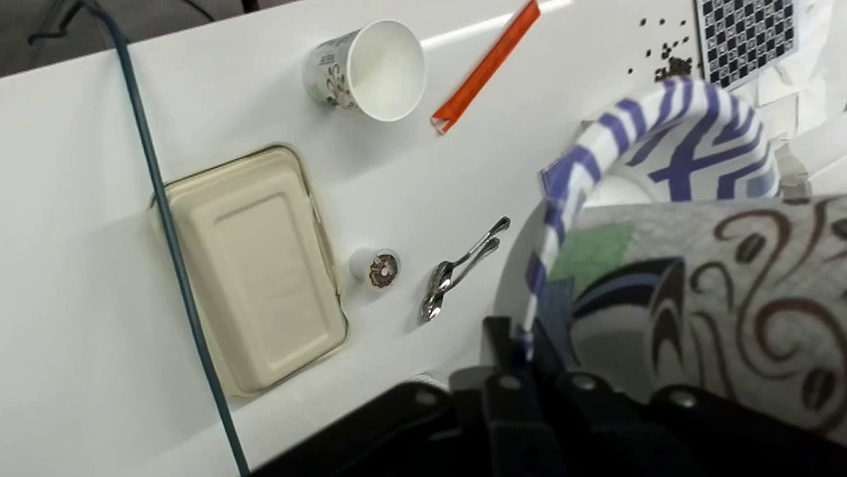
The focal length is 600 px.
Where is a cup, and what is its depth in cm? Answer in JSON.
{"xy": [365, 68], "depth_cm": 54.2}
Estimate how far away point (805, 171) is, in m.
1.073
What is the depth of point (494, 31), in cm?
75.2
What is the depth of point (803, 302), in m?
0.119
